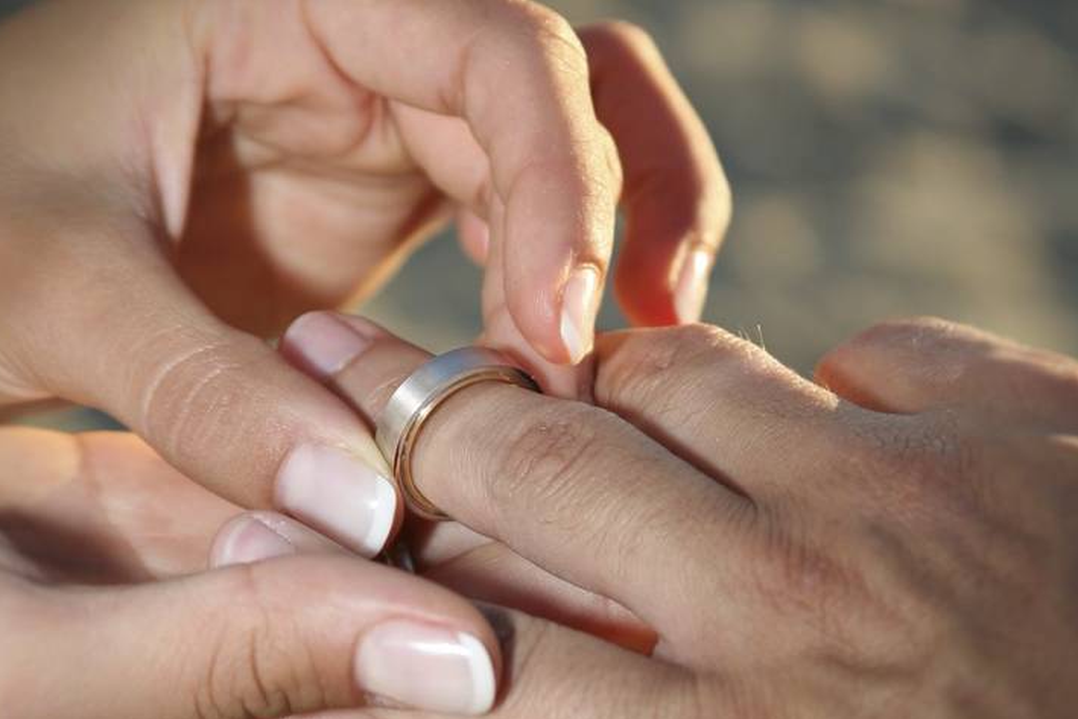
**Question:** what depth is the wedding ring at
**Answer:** Depth: 27.3 centimeters.

